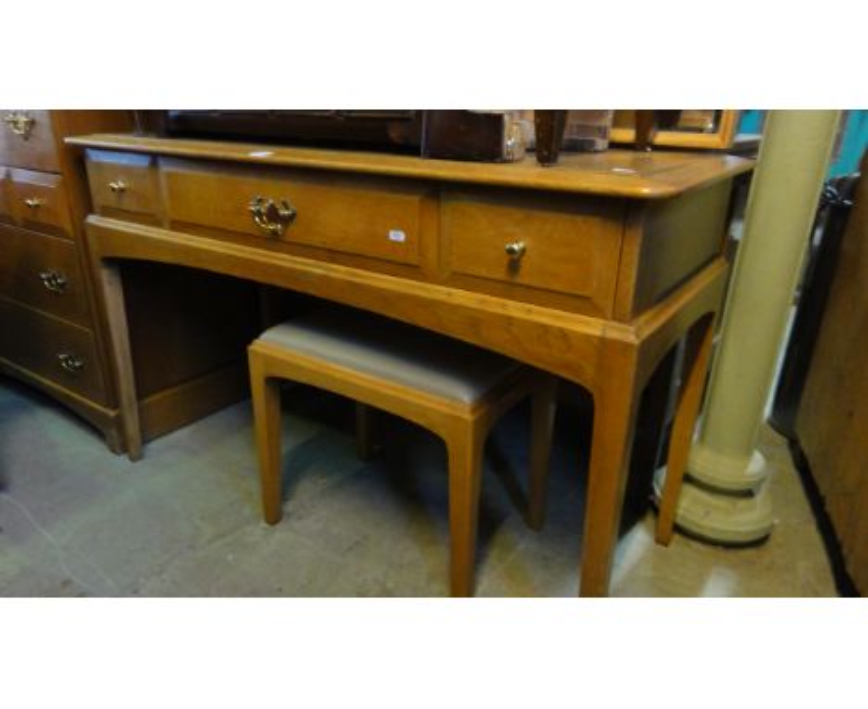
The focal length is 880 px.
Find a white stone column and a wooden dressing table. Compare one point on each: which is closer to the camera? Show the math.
White stone column: at (755, 331), depth ≈ 176.8 cm
Wooden dressing table: at (447, 264), depth ≈ 141.0 cm
Depths: 141.0 < 176.8
Closer to the camera: wooden dressing table
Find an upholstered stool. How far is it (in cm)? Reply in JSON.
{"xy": [408, 394], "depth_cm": 157.9}
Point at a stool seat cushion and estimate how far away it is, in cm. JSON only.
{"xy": [394, 353], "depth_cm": 166.7}
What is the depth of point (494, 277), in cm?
137.0
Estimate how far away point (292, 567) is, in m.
1.850
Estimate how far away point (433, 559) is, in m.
1.870
